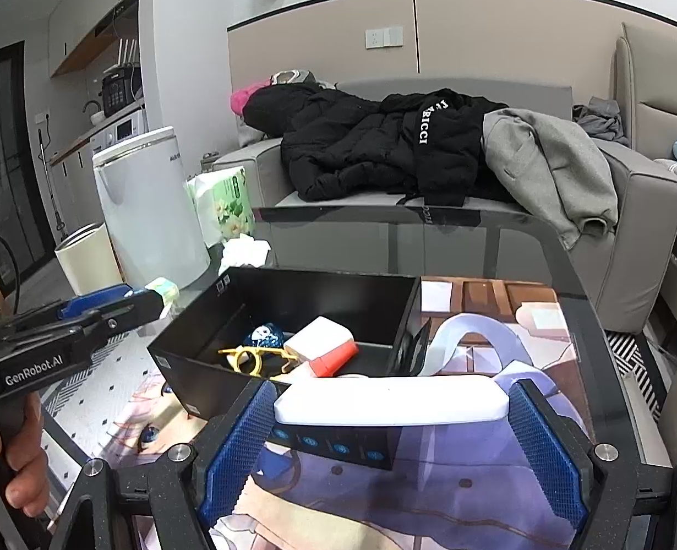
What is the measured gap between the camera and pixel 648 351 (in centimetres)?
66.1

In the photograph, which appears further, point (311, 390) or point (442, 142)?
point (442, 142)

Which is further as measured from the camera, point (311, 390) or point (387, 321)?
point (387, 321)

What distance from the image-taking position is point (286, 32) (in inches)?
54.31

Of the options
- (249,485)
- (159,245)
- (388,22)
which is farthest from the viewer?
(388,22)

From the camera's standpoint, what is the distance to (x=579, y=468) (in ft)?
0.170

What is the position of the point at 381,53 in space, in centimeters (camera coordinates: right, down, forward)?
(15.3, -100.7, 128.6)

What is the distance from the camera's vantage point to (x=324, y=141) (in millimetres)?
1031

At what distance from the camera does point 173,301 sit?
379 mm

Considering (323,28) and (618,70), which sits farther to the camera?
(323,28)

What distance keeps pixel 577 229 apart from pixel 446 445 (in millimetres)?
735

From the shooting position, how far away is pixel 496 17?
0.995 m

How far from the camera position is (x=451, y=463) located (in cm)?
18.1

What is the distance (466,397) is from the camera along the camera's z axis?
101 millimetres

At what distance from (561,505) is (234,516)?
195 millimetres

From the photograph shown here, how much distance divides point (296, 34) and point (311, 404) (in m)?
1.780

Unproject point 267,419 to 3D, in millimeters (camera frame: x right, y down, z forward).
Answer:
(-25, 47, 104)

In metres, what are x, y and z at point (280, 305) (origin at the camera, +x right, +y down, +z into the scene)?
(-0.053, 0.028, 0.306)

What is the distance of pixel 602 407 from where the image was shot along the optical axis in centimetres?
18.5

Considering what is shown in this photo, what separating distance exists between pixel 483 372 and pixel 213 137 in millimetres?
1750

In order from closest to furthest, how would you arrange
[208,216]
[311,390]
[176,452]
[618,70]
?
[176,452]
[311,390]
[208,216]
[618,70]

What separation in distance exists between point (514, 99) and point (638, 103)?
0.529 m

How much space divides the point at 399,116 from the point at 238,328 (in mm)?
919
